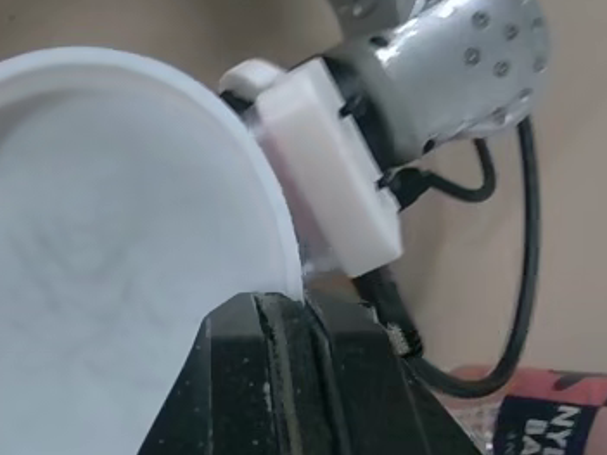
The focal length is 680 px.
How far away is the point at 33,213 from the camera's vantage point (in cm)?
10.4

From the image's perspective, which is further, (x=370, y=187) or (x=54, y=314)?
(x=370, y=187)

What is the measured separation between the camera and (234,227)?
107mm

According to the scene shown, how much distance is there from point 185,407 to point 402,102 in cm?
15.7

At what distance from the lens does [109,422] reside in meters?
0.105

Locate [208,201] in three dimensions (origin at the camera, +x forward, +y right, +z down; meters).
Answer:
(0.107, -0.015, -0.004)

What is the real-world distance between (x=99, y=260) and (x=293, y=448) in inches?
2.29

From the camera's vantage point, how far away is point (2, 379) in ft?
0.334

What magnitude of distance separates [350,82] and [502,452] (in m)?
0.157

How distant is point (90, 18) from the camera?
0.797 ft

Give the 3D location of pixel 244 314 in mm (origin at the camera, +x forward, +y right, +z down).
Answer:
(80, -7, 10)

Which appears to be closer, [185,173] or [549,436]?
[185,173]

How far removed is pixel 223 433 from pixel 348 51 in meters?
0.166

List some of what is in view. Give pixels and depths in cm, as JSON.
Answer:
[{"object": "white lid", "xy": [51, 352], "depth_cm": 10.6}]

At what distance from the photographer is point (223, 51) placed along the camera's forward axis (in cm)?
27.0

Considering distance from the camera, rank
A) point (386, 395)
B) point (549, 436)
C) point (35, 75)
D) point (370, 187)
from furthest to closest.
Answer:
point (549, 436) > point (370, 187) > point (35, 75) > point (386, 395)

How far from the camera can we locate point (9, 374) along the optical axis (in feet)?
0.337

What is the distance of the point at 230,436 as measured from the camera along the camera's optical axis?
0.202 ft
